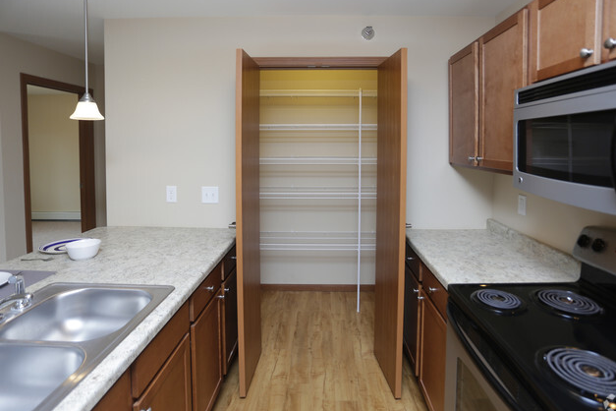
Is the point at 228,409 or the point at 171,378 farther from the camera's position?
the point at 228,409

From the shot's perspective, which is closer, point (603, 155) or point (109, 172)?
point (603, 155)

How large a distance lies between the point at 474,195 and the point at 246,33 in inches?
73.5

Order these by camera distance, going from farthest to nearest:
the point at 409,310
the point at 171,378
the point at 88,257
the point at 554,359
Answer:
1. the point at 409,310
2. the point at 88,257
3. the point at 171,378
4. the point at 554,359

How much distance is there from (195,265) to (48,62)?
3.53 meters

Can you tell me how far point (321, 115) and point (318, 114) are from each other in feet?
0.10

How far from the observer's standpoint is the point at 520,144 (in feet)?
4.84

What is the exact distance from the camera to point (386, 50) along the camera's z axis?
256 cm

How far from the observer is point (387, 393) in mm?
2157

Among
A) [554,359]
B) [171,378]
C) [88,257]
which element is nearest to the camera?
[554,359]

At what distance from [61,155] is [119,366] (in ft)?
26.0

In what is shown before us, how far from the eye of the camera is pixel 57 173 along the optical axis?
748cm

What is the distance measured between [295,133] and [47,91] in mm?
5965

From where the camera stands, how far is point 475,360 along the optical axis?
1.21 m

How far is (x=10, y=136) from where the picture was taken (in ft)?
11.7

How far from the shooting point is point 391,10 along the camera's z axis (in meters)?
2.43

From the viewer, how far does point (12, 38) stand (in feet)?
11.5

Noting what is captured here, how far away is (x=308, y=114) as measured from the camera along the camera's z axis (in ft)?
11.7

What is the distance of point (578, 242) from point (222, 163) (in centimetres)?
203

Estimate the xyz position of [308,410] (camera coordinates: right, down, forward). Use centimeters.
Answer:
(1, 108, 202)

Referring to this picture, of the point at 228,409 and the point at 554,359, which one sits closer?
the point at 554,359

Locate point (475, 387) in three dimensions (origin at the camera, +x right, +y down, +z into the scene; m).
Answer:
(0.54, 0.59, 1.23)

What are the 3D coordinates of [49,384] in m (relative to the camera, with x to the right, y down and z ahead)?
(-0.68, 0.47, 1.01)
